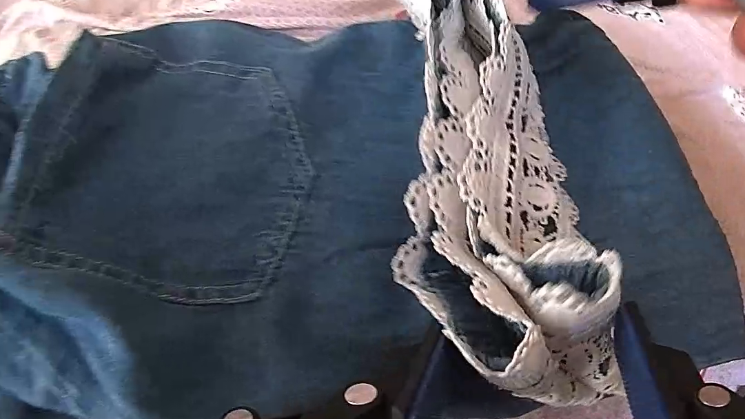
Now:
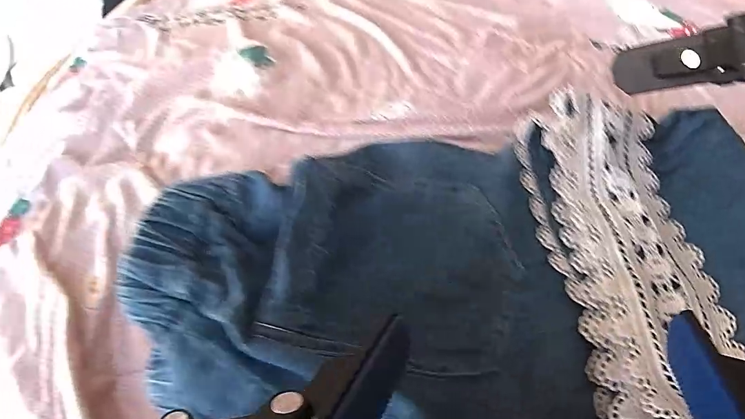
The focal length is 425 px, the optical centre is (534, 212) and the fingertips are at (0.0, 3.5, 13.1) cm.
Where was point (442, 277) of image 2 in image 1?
[208, 176]
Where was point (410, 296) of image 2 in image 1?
[162, 199]
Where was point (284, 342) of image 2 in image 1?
[4, 251]
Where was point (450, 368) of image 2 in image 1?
[200, 293]
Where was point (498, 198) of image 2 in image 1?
[295, 83]
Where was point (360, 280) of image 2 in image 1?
[106, 177]
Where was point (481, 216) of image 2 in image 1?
[266, 102]
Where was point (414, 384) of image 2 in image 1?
[145, 312]
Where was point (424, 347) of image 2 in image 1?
[171, 265]
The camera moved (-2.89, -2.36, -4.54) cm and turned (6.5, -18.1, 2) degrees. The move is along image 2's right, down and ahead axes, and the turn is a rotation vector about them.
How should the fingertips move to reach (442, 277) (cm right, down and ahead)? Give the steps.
In image 1: (208, 176)
Lens distortion: too large to triangulate
Depth ≈ 18.5 cm
Right of the camera = (x - centre x) × depth / focal length = (442 - 534) × 18.5 / 425 = -4.0 cm
Down from the camera = (y - centre y) × depth / focal length = (277 - 212) × 18.5 / 425 = 2.8 cm
From the fingertips = (right, down, depth) - fingertips = (-4.0, 2.8, 18.5) - (0.0, 3.5, 13.1) = (-4.0, -0.7, 5.4) cm
Would closing now pinch that exact spot? no
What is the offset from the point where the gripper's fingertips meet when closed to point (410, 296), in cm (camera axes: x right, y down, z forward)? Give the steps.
In image 1: (162, 199)
Lens distortion: too large to triangulate
Depth ≈ 17.3 cm
Right of the camera ≈ -5.3 cm
Down from the camera ≈ 3.6 cm
From the fingertips = (right, down, depth) - fingertips = (-5.3, 3.6, 17.3) - (0.0, 3.5, 13.1) = (-5.3, 0.1, 4.2) cm
Would closing now pinch that exact spot? no
